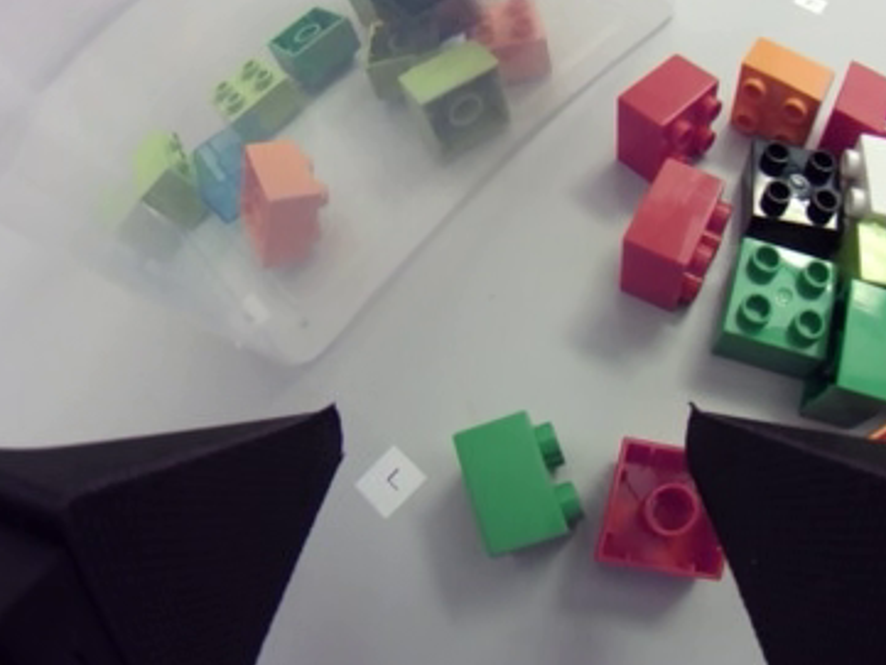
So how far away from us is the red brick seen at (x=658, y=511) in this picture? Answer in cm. The depth is 12.7 cm.
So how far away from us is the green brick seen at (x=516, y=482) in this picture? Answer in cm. The depth is 12.3 cm.
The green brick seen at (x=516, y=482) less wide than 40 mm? Yes
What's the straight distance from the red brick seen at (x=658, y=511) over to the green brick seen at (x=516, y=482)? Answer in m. About 0.038 m, straight-line.
